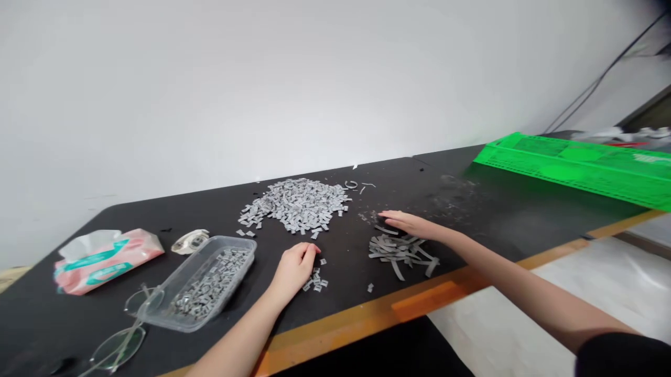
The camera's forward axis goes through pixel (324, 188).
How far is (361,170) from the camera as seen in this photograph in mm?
680

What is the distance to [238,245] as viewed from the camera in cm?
37.6

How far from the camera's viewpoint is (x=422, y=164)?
722mm

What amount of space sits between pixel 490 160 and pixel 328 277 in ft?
2.912

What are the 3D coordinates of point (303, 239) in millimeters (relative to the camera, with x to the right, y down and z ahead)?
(-51, 169, 409)

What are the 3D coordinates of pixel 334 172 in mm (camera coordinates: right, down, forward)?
(42, -87, 677)

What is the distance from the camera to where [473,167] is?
0.719 meters

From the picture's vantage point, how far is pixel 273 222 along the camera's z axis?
1.508 feet

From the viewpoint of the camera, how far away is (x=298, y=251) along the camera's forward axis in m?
0.316

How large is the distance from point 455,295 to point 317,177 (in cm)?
54.2

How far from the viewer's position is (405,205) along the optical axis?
0.491 m

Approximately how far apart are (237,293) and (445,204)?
0.595m

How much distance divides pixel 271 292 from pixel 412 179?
588 mm

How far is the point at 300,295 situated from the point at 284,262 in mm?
82

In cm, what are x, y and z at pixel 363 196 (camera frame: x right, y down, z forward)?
(13.0, 3.6, 53.9)

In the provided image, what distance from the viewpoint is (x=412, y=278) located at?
31.4 centimetres

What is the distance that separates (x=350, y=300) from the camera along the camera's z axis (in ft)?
0.950

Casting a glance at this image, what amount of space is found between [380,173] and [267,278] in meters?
0.571
